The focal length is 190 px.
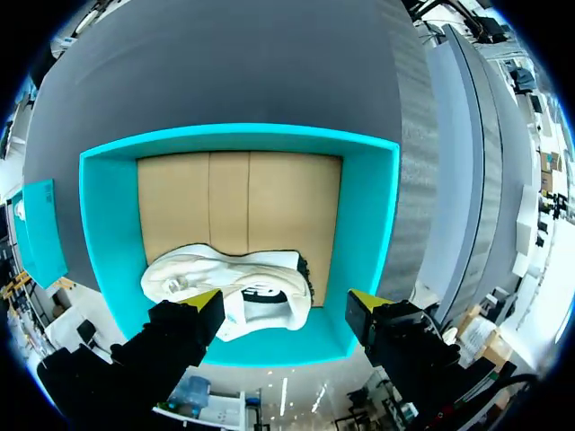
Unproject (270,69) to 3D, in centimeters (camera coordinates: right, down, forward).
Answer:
(-2.5, -25.0, 24.2)

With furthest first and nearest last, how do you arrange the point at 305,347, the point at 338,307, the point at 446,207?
the point at 446,207 → the point at 338,307 → the point at 305,347

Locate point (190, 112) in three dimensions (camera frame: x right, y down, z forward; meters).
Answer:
(-0.155, -0.176, 0.246)

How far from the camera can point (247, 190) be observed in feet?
0.94

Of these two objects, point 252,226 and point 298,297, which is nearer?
point 298,297

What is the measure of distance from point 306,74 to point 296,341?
0.44m

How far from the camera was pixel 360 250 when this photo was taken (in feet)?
0.75

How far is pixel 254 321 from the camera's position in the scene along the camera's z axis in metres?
0.24

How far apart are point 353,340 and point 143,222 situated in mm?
395

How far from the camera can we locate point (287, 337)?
27.0 cm

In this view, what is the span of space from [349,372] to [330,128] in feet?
2.24

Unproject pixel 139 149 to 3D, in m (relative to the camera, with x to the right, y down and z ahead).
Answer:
(-0.178, -0.086, 0.169)

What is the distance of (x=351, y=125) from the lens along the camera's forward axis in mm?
278

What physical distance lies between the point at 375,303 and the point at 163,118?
0.37 metres

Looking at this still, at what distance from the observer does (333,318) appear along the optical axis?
0.967ft

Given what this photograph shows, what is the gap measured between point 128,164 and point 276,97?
26.8 centimetres

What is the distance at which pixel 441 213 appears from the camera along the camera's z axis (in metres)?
0.56

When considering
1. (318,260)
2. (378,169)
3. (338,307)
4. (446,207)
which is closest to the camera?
(378,169)

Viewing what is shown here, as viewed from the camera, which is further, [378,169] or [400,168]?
[400,168]

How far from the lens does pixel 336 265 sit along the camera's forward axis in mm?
303

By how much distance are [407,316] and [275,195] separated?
0.25 m

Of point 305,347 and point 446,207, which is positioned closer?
point 305,347

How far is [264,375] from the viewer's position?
40.4cm
